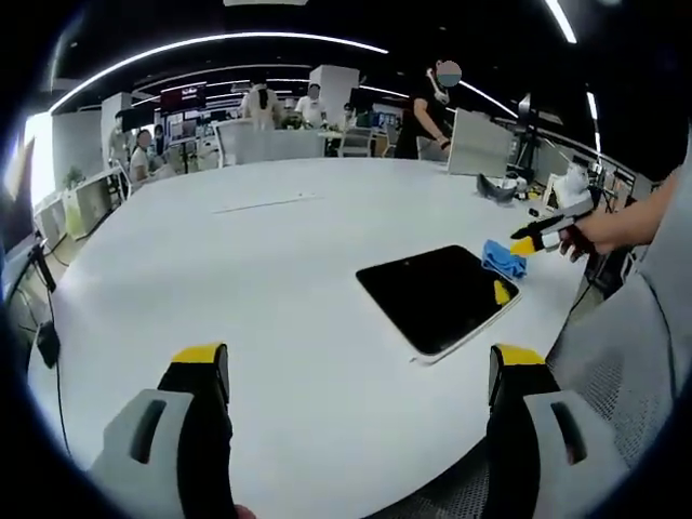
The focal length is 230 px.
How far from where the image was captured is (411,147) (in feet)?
5.354

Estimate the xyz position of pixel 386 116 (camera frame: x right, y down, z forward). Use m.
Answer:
(0.623, -2.767, 3.883)

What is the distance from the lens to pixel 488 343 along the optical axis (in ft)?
0.775

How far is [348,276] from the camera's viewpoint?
13.51 inches

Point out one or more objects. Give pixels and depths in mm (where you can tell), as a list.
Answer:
- mirror [438,295]
- cloth [501,260]: 368 mm

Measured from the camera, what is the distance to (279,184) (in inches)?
30.05

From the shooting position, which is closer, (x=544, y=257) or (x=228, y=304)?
(x=228, y=304)

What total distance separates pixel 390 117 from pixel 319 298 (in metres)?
4.630

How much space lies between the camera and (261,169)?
38.97 inches

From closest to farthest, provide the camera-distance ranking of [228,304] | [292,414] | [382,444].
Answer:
[382,444]
[292,414]
[228,304]

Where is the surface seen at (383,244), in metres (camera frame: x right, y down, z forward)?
(0.053, -0.022, 0.429)

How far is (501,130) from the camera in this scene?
111.8 cm

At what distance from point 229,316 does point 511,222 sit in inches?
31.25

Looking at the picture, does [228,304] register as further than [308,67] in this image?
No

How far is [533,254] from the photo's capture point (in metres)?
0.442

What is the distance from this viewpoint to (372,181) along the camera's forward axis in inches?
33.49

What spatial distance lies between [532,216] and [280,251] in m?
0.927

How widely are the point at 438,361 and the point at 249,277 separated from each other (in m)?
0.287
